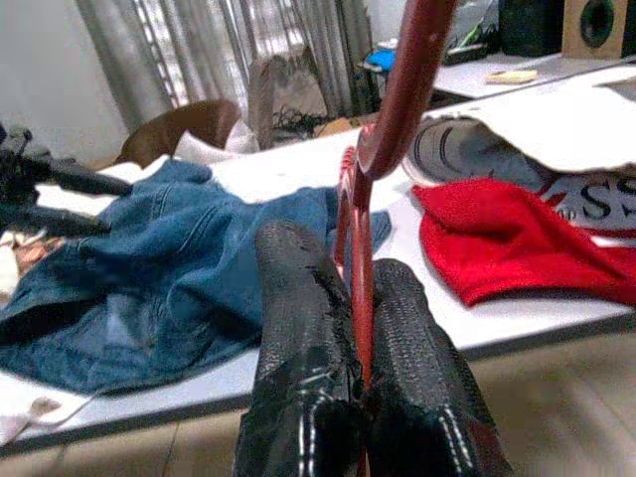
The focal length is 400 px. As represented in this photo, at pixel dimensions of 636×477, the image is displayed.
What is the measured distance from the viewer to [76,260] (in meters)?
0.35

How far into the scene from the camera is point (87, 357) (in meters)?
0.33

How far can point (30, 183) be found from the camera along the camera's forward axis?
324mm

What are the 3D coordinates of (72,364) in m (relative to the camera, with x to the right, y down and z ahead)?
(-0.200, 0.106, 0.323)

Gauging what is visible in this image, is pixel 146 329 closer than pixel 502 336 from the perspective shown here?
No

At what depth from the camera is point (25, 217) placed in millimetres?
301

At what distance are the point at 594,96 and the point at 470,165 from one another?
0.14m

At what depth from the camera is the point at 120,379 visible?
11.59 inches

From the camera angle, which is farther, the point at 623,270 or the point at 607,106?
the point at 607,106

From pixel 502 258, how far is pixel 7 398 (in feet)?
1.32

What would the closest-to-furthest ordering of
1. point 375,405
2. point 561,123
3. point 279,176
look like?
1. point 375,405
2. point 561,123
3. point 279,176

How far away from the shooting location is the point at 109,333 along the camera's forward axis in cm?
32.7

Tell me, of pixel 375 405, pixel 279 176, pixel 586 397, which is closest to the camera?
pixel 375 405

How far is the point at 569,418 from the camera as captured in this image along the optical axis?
914 mm

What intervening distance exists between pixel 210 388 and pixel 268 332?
248 mm

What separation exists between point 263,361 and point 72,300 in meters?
0.36

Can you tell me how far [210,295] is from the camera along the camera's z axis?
27.1cm

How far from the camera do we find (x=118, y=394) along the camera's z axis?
0.974 ft

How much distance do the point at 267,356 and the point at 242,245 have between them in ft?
0.76

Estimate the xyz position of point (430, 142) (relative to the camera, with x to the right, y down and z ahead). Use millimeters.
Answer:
(139, -113, 493)

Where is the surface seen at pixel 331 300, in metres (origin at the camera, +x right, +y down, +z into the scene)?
(0.002, 0.011, 0.068)

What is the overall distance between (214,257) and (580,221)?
292mm

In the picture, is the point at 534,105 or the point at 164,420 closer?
the point at 164,420
